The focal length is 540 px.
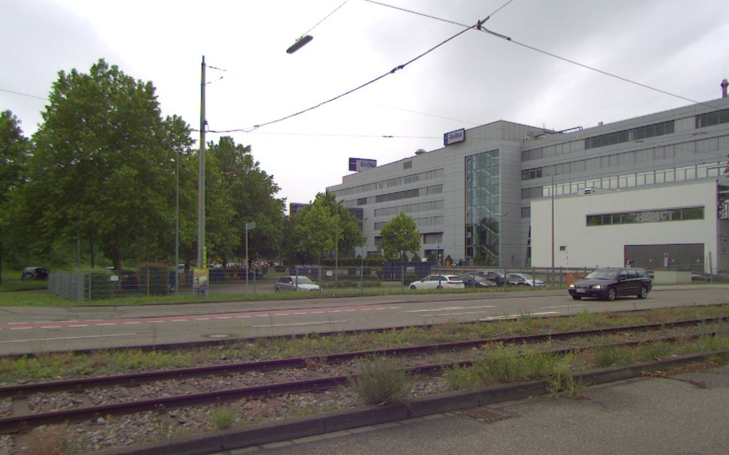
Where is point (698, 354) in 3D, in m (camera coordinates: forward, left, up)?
(8.99, -5.25, -1.95)

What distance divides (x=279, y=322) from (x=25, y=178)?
98.5ft

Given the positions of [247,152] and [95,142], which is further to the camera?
[247,152]

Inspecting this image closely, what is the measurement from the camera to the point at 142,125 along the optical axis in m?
36.1

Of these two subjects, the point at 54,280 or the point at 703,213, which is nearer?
the point at 54,280

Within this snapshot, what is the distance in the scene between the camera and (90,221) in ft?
113

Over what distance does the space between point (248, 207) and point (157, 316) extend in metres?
52.2

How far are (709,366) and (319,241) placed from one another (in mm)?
62588

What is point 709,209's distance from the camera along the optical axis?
62.3 m

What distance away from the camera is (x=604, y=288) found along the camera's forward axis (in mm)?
25334

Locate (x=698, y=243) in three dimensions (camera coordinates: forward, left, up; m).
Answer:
(62.95, -36.40, -1.75)

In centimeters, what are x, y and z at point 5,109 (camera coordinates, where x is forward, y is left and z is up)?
(4053, 2802, 886)

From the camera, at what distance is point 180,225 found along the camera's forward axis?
3740 centimetres

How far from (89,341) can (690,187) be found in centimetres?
6789

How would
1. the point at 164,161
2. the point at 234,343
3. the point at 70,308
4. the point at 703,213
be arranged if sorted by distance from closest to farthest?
1. the point at 234,343
2. the point at 70,308
3. the point at 164,161
4. the point at 703,213

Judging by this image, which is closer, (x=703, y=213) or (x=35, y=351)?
(x=35, y=351)

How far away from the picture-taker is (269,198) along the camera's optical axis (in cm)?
7207

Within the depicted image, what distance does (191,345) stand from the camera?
9733mm

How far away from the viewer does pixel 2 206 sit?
35.4 m

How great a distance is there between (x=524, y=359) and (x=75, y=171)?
40042 mm

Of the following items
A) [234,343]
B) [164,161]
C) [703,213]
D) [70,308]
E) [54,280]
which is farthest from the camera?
[703,213]

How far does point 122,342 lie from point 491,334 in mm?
7614

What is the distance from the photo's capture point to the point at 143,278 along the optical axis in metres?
23.0
